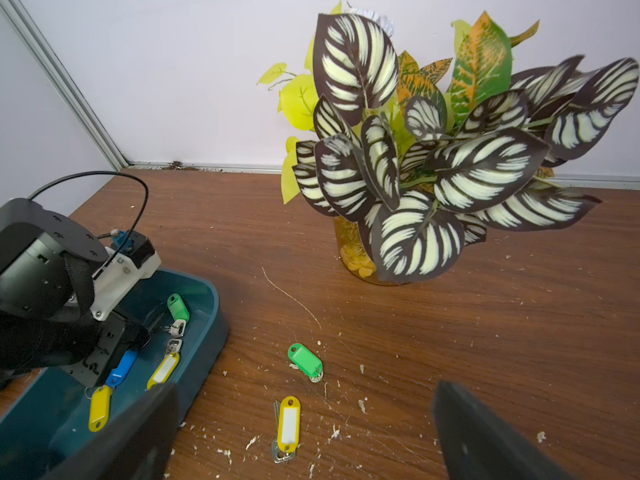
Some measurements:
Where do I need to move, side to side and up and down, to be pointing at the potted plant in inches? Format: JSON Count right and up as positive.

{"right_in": 3.3, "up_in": 1.9}

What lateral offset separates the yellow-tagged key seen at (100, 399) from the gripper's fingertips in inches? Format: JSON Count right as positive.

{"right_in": -9.8}

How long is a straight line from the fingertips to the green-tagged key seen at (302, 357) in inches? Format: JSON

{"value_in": 10.3}

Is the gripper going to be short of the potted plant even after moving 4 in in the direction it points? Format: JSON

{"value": true}

